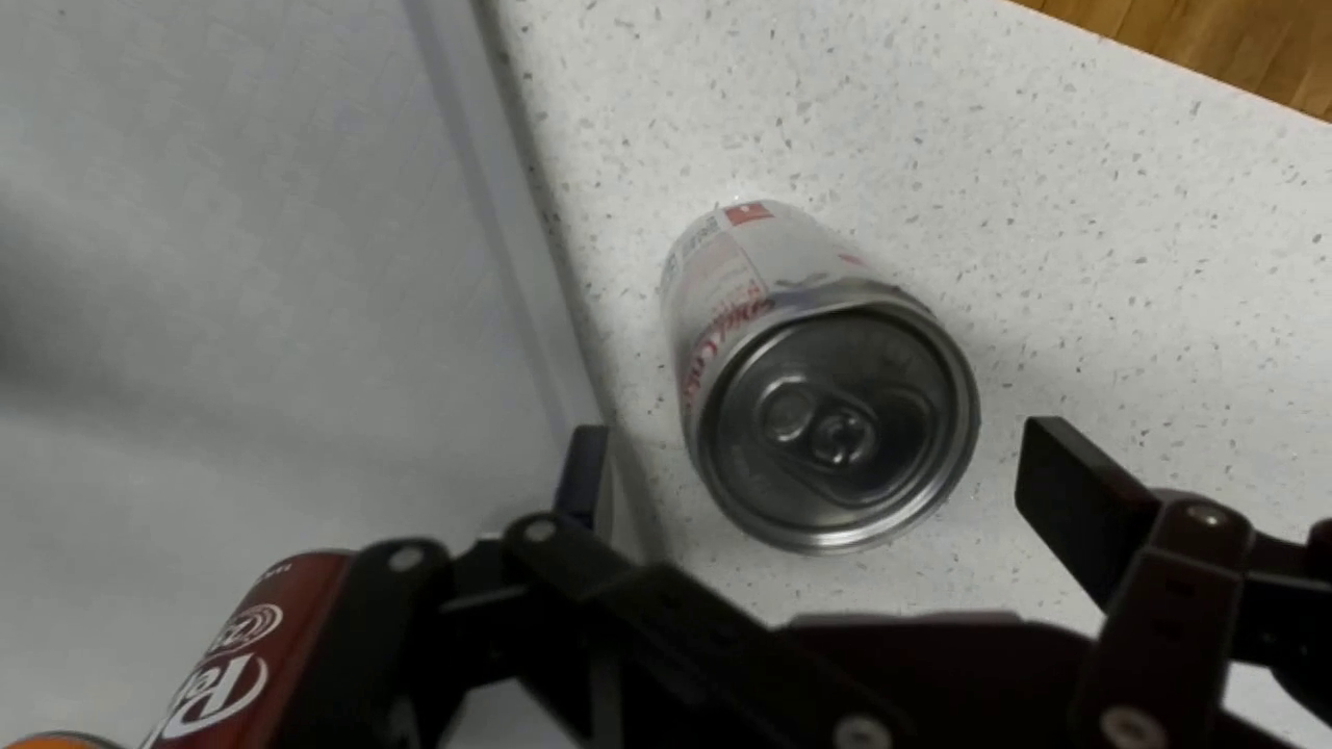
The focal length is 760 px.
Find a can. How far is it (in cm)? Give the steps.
Pixel: (829, 402)
Endpoints: (711, 493), (883, 280)
Size in pixels = √((883 - 711)² + (493 - 280)²) = 274 px
True size ≈ 5.1 cm
Distance = focal length · true size / size in pixels = 760 · 5.1 / 274 = 14.1 cm
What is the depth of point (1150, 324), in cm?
25.3
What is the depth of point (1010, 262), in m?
0.242
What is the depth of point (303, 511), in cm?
25.5
